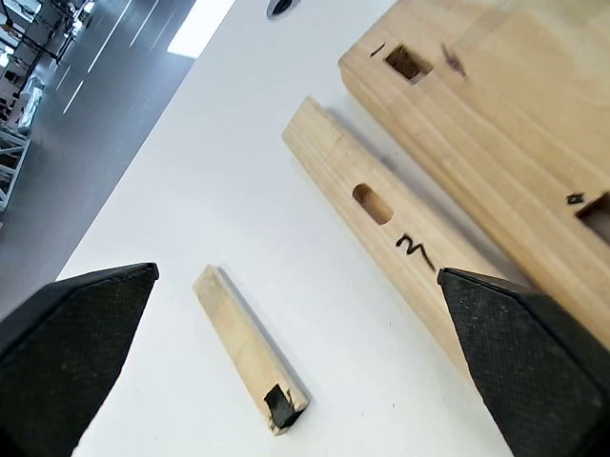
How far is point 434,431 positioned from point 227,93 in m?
0.365

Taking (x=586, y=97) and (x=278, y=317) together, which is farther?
(x=278, y=317)

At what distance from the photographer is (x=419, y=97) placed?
16.2 centimetres

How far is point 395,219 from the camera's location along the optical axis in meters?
0.149

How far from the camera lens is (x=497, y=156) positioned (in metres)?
0.129

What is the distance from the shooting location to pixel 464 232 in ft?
0.492

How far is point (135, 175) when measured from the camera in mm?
407

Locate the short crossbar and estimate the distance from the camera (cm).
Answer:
(251, 349), 18.6 cm

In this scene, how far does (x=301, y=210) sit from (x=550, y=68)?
5.94 inches

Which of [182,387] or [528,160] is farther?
[182,387]

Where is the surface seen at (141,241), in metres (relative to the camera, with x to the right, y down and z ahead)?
(-0.190, -0.009, 0.337)

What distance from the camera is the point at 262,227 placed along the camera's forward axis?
0.756ft

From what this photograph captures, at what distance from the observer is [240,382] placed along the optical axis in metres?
0.195

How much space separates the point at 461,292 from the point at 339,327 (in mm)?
97

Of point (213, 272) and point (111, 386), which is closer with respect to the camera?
point (111, 386)

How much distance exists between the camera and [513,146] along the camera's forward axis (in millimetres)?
127

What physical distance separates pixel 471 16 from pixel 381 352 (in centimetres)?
18.8

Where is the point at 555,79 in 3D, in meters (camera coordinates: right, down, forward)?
(0.109, -0.074, 0.125)
